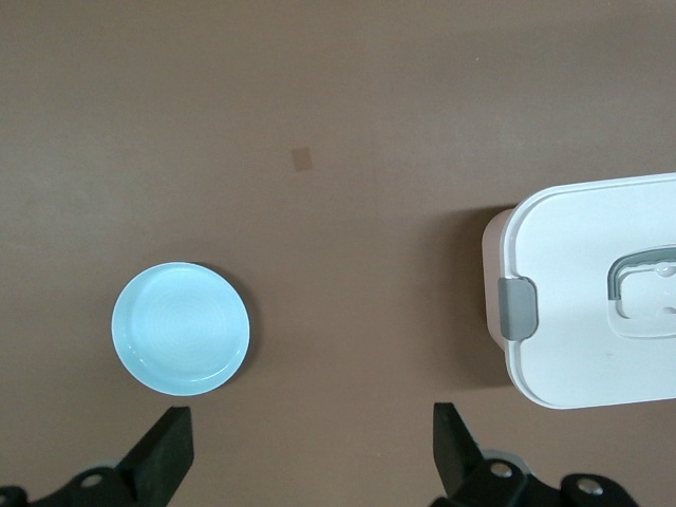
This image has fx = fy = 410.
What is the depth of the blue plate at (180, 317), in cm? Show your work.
Real size ≈ 18.7 cm
Edges: (112, 329), (248, 329)
Size in the image = 248 − 112 = 136 px
Depth = focal length × real size / size in the image = 410 × 18.7 / 136 = 56.4 cm
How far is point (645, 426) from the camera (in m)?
0.59
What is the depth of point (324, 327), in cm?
57.0
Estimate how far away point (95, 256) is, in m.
0.56
